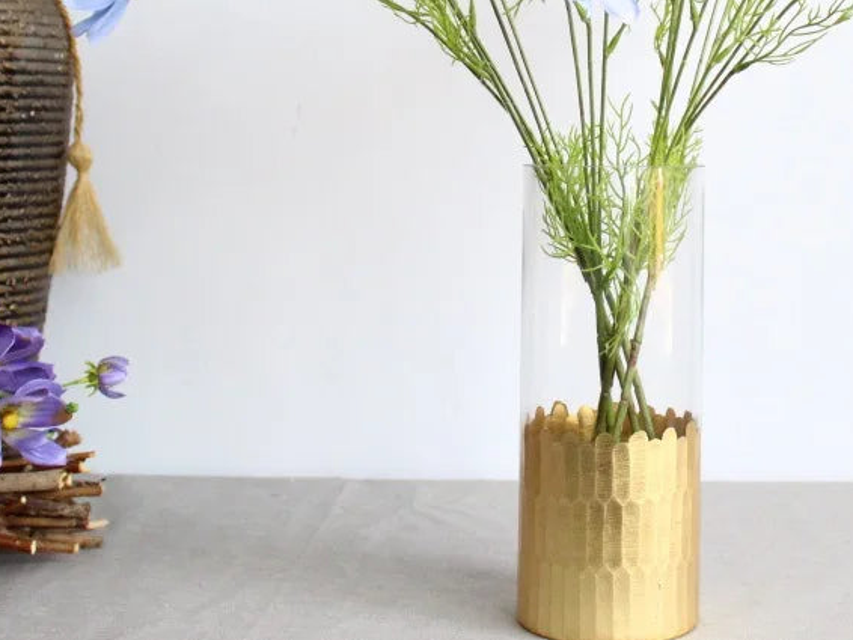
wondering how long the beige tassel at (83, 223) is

about 0.08 m

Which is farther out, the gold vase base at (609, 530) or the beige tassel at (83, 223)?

the beige tassel

